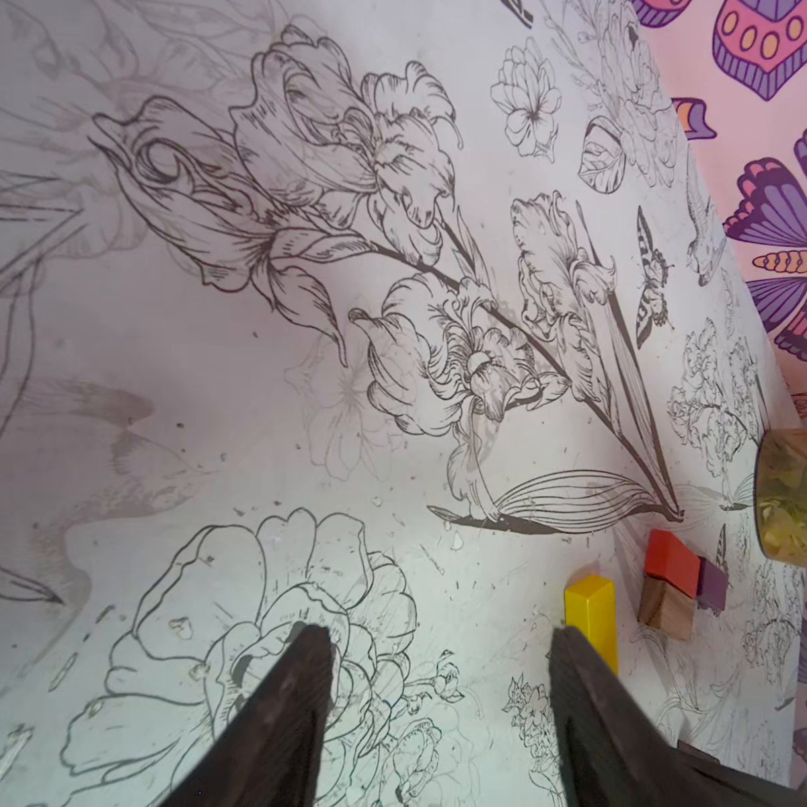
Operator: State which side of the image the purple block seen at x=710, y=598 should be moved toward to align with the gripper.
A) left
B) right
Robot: A
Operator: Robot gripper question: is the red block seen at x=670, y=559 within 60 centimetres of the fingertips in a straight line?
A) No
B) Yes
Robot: B
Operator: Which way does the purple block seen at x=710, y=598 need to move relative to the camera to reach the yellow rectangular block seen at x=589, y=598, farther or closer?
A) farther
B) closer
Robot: B
